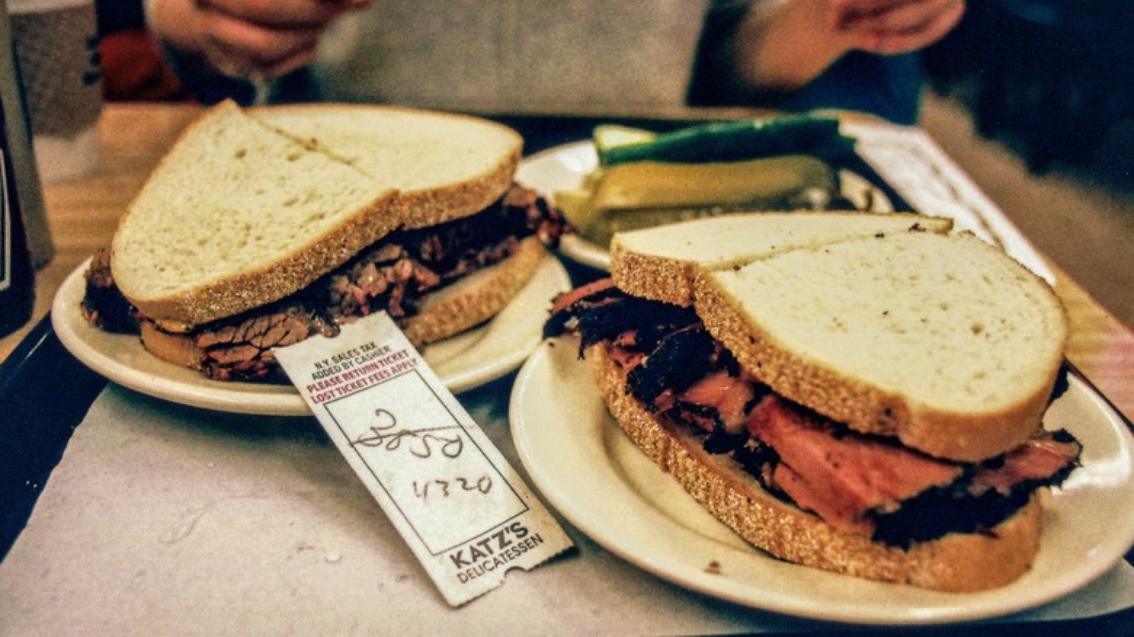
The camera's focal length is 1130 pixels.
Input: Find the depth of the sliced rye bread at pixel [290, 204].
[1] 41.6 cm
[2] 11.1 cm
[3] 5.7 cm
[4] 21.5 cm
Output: 1
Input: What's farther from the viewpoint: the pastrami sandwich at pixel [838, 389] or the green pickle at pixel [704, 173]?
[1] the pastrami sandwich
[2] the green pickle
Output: 2
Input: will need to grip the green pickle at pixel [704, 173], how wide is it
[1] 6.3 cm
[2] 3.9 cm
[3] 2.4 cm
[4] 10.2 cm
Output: 2
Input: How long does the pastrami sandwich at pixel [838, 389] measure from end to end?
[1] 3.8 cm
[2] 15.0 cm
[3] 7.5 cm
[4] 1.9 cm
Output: 2
